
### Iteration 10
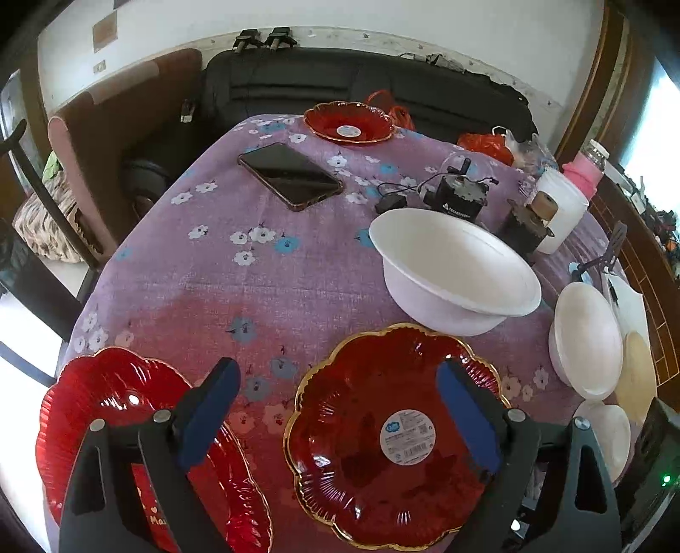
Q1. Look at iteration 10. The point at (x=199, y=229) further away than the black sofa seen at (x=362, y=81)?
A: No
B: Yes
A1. A: No

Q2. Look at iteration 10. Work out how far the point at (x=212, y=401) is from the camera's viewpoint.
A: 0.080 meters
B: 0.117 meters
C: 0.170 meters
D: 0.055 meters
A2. A: 0.080 meters


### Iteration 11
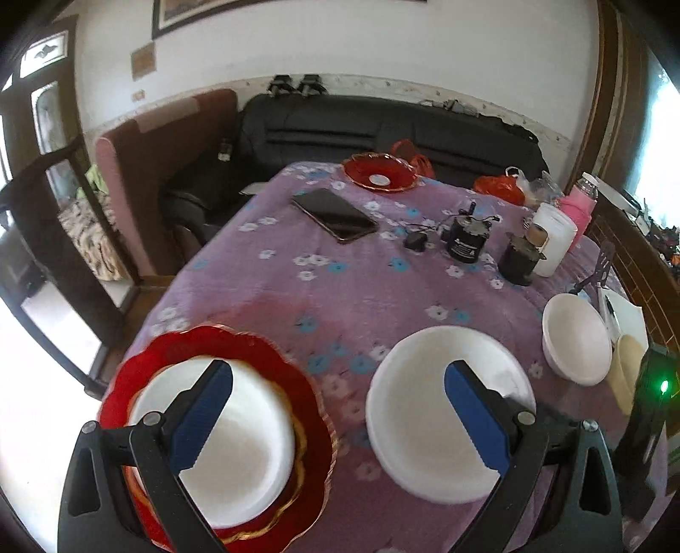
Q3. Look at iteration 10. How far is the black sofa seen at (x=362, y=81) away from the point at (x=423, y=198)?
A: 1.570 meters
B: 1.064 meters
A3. B: 1.064 meters

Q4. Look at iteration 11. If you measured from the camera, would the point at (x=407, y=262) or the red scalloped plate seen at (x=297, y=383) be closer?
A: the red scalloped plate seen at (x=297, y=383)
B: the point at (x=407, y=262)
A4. A: the red scalloped plate seen at (x=297, y=383)


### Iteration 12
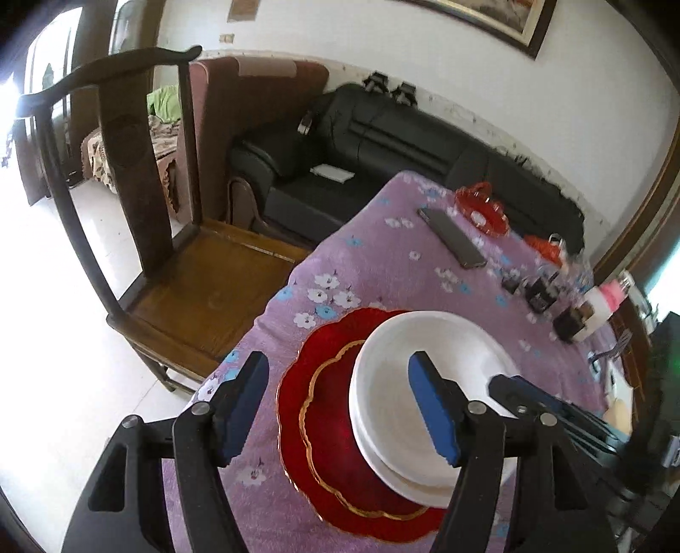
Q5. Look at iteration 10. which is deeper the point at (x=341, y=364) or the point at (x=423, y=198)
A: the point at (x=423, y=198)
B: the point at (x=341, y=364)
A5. A: the point at (x=423, y=198)

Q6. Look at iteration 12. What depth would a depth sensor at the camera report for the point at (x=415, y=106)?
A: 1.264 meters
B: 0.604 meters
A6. A: 1.264 meters

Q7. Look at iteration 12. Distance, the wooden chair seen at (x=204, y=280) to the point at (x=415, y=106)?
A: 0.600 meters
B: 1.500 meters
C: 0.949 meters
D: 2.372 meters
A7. B: 1.500 meters

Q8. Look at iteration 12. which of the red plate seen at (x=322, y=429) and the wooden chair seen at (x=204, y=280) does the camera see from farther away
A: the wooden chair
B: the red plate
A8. A: the wooden chair

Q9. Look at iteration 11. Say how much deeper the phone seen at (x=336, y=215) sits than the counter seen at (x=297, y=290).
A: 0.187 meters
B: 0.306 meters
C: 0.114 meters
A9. C: 0.114 meters

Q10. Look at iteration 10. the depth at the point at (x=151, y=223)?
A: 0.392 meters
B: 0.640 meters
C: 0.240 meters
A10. C: 0.240 meters

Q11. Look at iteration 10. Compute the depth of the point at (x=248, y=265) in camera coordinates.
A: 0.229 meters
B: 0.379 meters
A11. A: 0.229 meters

